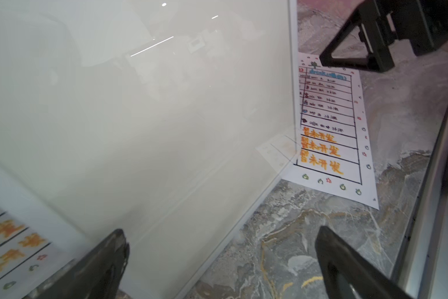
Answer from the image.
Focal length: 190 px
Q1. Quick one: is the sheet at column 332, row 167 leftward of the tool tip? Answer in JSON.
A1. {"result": false}

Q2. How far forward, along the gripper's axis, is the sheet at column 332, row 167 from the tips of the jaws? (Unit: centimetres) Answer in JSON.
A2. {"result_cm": 15.0}

